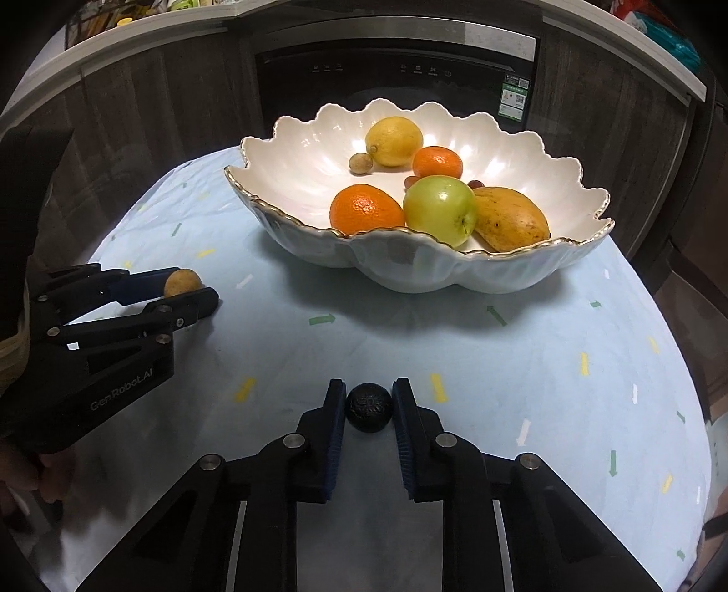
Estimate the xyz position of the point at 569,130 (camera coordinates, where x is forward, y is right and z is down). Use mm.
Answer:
(306, 345, -316)

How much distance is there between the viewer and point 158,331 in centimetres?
10.2

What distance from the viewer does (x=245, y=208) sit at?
0.22 meters

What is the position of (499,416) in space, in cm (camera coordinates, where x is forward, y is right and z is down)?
(11.7, 6.2, 4.8)

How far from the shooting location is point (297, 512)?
0.09 m

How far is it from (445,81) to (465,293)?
44.0 cm

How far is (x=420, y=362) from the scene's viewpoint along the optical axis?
0.449 ft

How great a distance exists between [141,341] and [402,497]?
0.408 feet

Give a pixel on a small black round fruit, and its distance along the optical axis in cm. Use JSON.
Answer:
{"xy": [369, 406], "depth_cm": 11.2}

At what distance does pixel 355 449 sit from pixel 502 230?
0.494 feet

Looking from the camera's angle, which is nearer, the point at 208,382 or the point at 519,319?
the point at 208,382

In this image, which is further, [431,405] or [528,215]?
[528,215]

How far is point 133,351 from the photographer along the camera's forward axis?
82 millimetres

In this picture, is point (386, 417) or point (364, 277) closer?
point (386, 417)

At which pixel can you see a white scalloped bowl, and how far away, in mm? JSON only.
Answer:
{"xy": [296, 160], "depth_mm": 217}

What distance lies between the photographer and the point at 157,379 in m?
0.09

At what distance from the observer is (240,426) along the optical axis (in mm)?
114

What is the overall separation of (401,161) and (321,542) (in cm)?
28.8

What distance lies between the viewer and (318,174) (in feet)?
0.76
